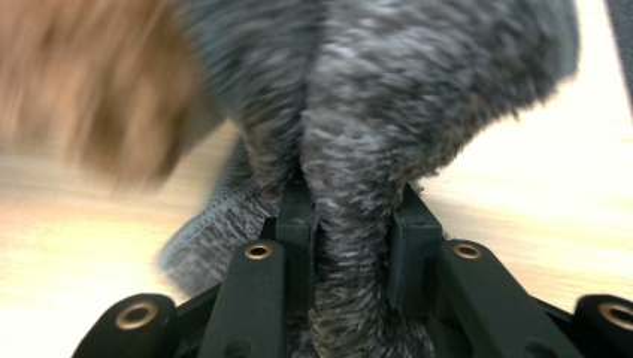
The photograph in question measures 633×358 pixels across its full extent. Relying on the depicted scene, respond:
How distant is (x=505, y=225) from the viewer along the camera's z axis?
135 mm

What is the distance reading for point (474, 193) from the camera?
141mm

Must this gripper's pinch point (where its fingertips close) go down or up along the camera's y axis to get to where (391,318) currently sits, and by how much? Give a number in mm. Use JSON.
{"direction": "down", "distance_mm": 34}

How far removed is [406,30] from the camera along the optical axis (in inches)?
2.49

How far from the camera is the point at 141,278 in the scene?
132mm

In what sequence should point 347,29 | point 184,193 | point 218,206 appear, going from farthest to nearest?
point 184,193, point 218,206, point 347,29

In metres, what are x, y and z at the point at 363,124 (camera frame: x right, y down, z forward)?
(0.010, -0.012, 0.071)

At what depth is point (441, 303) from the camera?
70 millimetres

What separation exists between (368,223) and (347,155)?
0.018 metres

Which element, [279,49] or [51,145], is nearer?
[279,49]

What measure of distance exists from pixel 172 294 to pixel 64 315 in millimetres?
57

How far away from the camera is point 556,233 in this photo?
13.3 centimetres

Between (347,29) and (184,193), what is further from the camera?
(184,193)

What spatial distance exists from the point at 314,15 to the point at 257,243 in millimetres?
50

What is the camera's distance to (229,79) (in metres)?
0.071

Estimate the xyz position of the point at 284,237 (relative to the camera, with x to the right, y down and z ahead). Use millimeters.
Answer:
(-7, 14, 76)

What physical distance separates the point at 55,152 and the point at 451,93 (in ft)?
0.611

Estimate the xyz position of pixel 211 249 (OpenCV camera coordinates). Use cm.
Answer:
(-3.9, 2.7, 12.2)

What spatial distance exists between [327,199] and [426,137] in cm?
2.7

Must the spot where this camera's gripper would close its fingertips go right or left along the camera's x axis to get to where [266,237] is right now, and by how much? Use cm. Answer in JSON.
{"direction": "left", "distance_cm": 2.2}

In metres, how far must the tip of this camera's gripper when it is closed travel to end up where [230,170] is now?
0.054

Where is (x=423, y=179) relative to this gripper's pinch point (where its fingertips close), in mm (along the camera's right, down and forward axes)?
(38, -6, 30)

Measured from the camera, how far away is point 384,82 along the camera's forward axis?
0.218 ft

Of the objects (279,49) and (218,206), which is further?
(218,206)

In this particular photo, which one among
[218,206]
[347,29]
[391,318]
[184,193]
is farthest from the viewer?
[184,193]

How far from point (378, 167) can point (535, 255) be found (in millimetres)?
99

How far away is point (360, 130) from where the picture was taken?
71 mm
